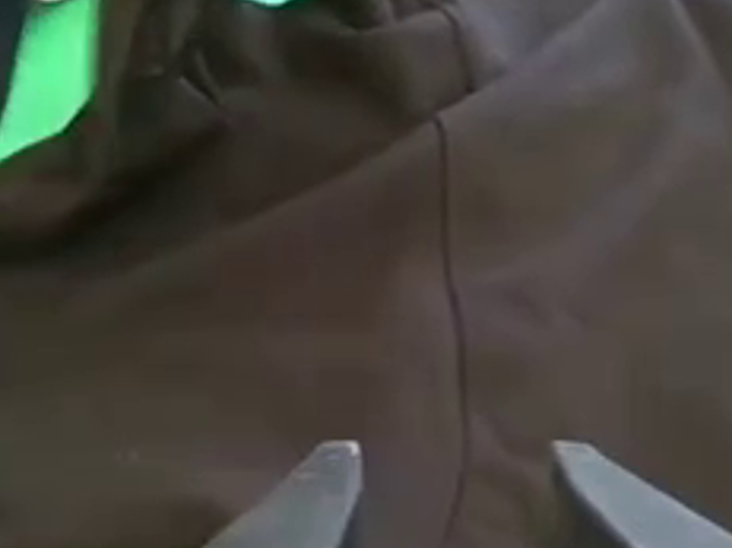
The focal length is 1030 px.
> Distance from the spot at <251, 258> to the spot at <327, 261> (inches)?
0.9 in.
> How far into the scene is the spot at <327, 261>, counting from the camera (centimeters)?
29.2 cm.
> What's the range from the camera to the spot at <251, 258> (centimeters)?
29.6 cm.
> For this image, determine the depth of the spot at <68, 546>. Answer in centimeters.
23.4 cm.
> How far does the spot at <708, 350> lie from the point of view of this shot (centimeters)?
26.8 cm.
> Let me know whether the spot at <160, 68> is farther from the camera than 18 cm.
Yes.
